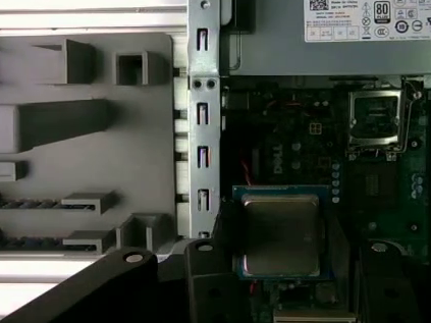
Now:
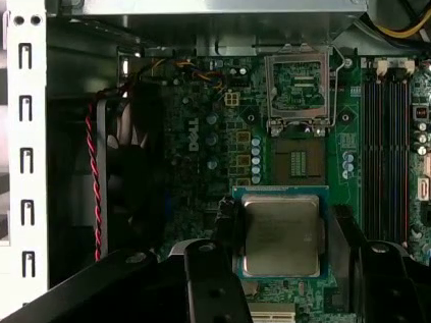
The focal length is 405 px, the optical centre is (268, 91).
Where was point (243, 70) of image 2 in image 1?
[325, 103]
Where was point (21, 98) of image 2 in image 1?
[199, 148]
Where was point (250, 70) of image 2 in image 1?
[330, 102]
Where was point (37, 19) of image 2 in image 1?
[212, 83]
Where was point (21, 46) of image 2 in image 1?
[199, 105]
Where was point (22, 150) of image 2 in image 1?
[200, 191]
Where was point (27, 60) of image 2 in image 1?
[204, 117]
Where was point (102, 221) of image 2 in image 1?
hidden
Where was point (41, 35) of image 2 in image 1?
[216, 96]
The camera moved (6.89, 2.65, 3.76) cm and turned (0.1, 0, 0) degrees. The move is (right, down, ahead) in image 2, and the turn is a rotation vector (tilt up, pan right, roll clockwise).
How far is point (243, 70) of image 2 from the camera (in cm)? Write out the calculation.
In image 1: (325, 103)
Lens distortion: small
Without the rotation = (325, 103) rotated by (-0.1, 0, 0) degrees = (325, 104)
Disparity in x = 325 - 243 = 82 px
Pixels from centre = 325 - 268 = 57 px
Depth = (focal length * move right - pixels from centre * move ahead) / disparity = (405 * 6.89 - 57 * 3.76) / 82 = (2790.45 - 214.32) / 82 = 2576.13 / 82 = 31.4 cm
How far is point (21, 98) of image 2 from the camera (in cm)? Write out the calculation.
In image 1: (199, 148)
Lens distortion: small
Without the rotation = (199, 148) rotated by (-0.1, 0, 0) degrees = (199, 149)
Disparity in x = 199 - 21 = 178 px
Pixels from centre = 199 - 268 = -69 px
Depth = (focal length * move right - pixels from centre * move ahead) / disparity = (405 * 6.89 - (-69) * 3.76) / 178 = (2790.45 - (-259.44)) / 178 = 3049.89 / 178 = 17.1 cm
